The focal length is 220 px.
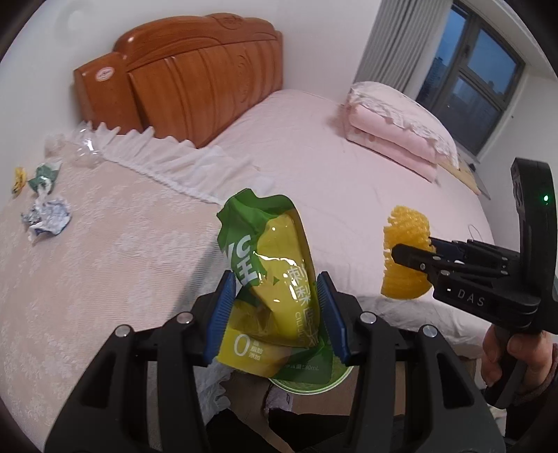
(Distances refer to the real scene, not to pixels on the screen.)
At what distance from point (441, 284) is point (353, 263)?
1.829 ft

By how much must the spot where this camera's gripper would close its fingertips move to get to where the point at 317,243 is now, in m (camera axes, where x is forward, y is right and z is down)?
(0.525, 0.134, 0.015)

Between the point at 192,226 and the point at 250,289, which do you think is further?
the point at 192,226

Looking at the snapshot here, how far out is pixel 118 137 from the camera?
14.04 inches

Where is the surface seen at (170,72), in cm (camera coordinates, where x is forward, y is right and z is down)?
(49.6, -33.6, -49.7)

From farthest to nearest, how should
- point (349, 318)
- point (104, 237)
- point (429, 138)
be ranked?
point (429, 138), point (104, 237), point (349, 318)

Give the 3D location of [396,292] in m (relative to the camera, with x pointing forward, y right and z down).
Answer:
(0.174, 0.115, 0.062)

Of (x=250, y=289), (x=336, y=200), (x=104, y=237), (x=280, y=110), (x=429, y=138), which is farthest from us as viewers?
(x=280, y=110)

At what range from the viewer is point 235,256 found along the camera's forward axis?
0.11 meters

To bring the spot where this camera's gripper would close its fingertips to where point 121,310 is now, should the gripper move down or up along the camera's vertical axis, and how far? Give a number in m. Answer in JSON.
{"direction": "down", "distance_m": 0.057}

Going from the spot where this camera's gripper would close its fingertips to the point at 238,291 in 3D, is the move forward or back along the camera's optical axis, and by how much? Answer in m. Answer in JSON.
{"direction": "back", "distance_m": 0.021}

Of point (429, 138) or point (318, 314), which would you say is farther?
point (429, 138)

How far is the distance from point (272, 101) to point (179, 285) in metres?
1.38

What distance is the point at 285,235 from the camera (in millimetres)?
110

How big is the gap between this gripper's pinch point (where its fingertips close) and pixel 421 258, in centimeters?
11.7

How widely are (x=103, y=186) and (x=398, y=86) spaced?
227.0 centimetres

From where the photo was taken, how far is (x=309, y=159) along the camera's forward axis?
913 mm

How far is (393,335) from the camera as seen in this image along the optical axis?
6.2 centimetres

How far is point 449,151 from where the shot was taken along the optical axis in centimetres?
87.5

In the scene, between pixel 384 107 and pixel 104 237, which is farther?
pixel 384 107

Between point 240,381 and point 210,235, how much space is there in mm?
874

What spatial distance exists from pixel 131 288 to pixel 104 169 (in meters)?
0.26

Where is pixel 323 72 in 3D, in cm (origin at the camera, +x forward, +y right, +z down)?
(131.7, 37.7, -119.6)

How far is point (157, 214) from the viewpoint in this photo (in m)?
0.26

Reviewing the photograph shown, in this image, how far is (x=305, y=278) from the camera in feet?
0.35

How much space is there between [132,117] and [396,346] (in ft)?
2.31

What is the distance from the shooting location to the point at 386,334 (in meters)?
0.06
